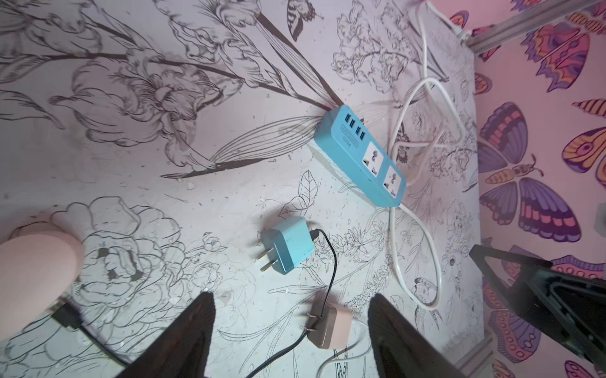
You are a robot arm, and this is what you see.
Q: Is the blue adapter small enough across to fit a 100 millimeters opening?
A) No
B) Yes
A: B
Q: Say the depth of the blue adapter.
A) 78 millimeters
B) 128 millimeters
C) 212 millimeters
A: C
